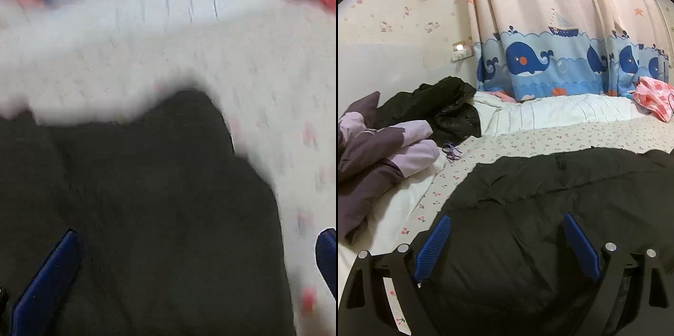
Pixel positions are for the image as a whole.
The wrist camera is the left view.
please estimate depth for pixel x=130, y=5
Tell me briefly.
The range from the camera to pixel x=130, y=5 is 59.0 cm.
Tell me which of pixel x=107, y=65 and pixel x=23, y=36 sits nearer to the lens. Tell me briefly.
Looking at pixel x=107, y=65 and pixel x=23, y=36, what sits nearer the lens is pixel x=107, y=65.
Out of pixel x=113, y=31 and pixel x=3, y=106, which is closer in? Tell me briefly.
Measured from the camera, the closer of pixel x=113, y=31 and pixel x=3, y=106 is pixel x=3, y=106.
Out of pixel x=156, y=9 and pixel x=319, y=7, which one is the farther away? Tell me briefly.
Of pixel x=156, y=9 and pixel x=319, y=7, the one sitting further away is pixel x=156, y=9.
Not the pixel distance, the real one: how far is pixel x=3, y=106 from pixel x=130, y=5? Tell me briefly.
The estimated distance from pixel x=130, y=5 to pixel x=3, y=106 is 37.0 cm.
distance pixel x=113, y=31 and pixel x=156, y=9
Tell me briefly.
Between pixel x=113, y=31 and pixel x=156, y=9, the distance is 10.6 cm.
